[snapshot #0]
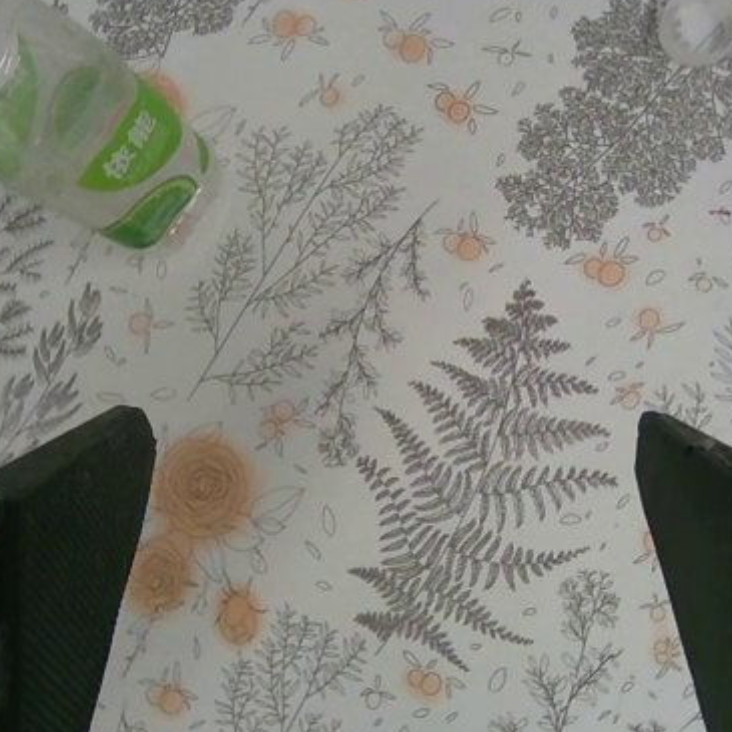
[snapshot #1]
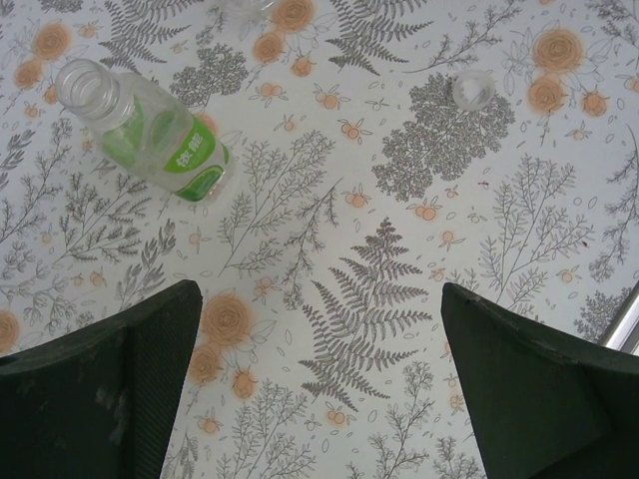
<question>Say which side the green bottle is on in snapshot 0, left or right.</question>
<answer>left</answer>
